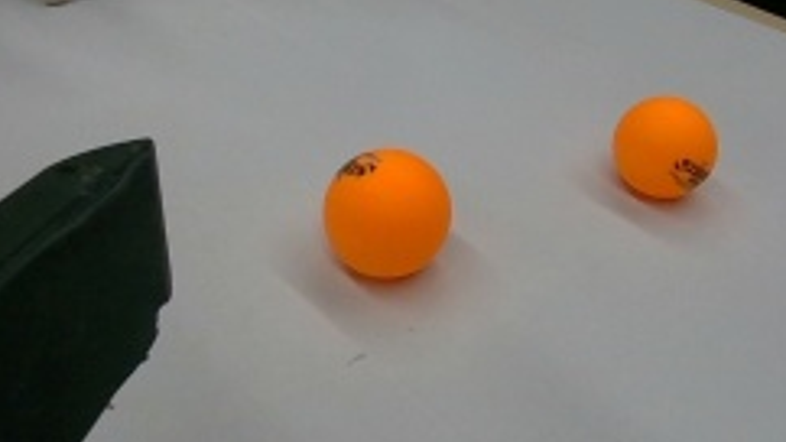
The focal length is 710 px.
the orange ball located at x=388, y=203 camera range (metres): 0.206
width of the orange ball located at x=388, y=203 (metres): 0.037
